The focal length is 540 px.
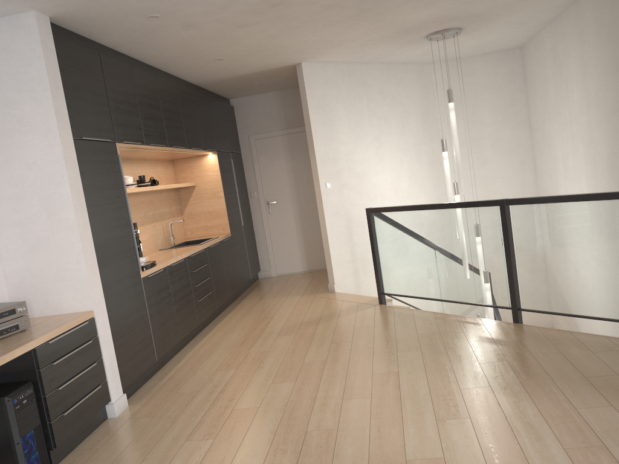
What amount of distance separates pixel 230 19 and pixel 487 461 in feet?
11.5

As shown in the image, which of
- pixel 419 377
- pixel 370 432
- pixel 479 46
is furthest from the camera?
pixel 479 46

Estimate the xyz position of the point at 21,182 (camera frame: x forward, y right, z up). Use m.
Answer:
(3.53, -1.89, 0.33)

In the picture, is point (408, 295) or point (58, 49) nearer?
point (58, 49)

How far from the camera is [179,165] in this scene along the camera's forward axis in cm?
684

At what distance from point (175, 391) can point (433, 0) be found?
3.75m

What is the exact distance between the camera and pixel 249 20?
14.0 feet

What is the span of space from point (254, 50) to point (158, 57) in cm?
92

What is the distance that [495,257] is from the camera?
436 centimetres

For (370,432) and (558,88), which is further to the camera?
(558,88)

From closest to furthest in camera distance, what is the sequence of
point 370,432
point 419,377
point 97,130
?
1. point 370,432
2. point 419,377
3. point 97,130

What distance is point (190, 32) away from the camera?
4.33 metres

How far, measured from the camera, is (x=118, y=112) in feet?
14.1

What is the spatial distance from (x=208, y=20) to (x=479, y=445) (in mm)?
3447

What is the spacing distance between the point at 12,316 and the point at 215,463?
4.93 ft

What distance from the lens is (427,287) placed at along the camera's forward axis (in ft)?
16.4

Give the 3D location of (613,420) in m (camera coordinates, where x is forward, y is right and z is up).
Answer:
(2.64, 1.50, -0.93)

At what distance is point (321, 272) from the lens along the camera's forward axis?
785 centimetres

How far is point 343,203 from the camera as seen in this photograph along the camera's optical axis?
647 centimetres

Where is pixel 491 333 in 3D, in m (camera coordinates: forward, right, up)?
(4.15, 1.41, -0.78)

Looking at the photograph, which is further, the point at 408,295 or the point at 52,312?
the point at 408,295

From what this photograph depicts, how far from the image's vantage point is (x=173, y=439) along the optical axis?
317 centimetres

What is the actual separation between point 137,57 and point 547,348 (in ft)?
13.6
